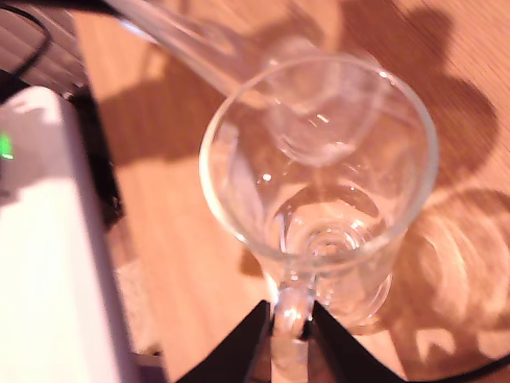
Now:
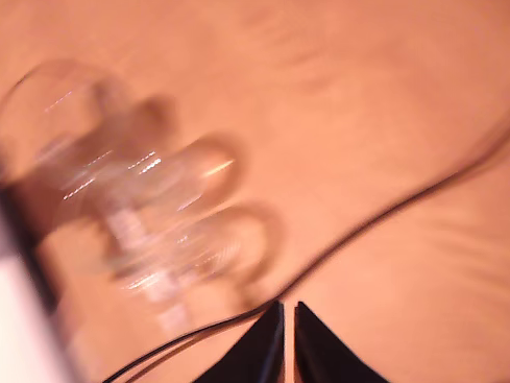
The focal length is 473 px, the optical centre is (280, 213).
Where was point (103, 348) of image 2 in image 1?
[184, 357]
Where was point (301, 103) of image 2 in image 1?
out of view
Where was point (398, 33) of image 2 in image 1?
out of view
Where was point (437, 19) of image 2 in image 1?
out of view
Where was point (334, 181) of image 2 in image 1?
out of view
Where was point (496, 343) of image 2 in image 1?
out of view
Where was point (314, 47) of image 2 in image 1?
out of view
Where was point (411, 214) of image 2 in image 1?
out of view
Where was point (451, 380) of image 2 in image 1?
out of view
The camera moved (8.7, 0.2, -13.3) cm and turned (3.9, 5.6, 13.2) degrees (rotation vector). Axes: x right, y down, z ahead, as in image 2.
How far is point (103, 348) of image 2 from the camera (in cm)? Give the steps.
In image 1: (184, 357)
Lens distortion: small
Corrected for the turn = (184, 357) rotated by (-3.9, -5.6, -13.2) degrees = (173, 421)
Shift in y = 421 - 348 = 73 px
Pixels from centre = 421 - 213 = 208 px
Depth = (focal length * move down - pixels from centre * move ahead) / shift = (473 * 0.2 - 208 * (-13.3)) / 73 = (94.6 - (-2766.4)) / 73 = 2861 / 73 = 39.2 cm
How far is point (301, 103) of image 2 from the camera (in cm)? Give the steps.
In image 1: out of view, so can't triangulate
Depth: about 38.0 cm
